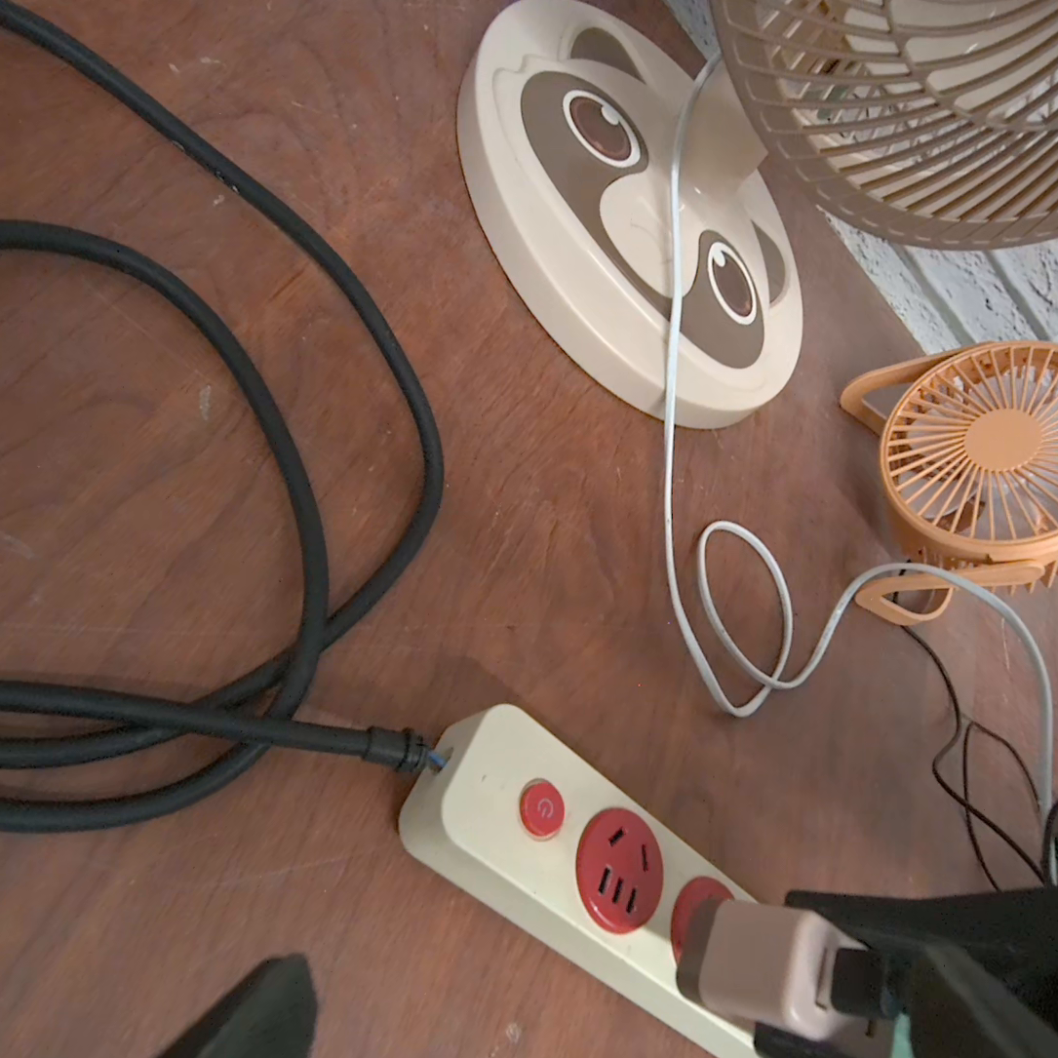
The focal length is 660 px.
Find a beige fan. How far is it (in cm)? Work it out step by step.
Pixel: (1016, 432)
Opposite edges: (975, 347), (1041, 583)
Size in pixels = √((1041 − 975)² + (583 − 347)²) = 245 px
Physical size ≈ 13.7 cm
Distance from the camera = focal length × physical size / size in pixels = 660 × 13.7 / 245 = 36.9 cm
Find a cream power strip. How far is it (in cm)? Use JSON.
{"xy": [523, 826], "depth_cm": 19.0}
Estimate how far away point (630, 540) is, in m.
0.29
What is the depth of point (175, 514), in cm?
18.4
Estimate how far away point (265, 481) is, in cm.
20.1
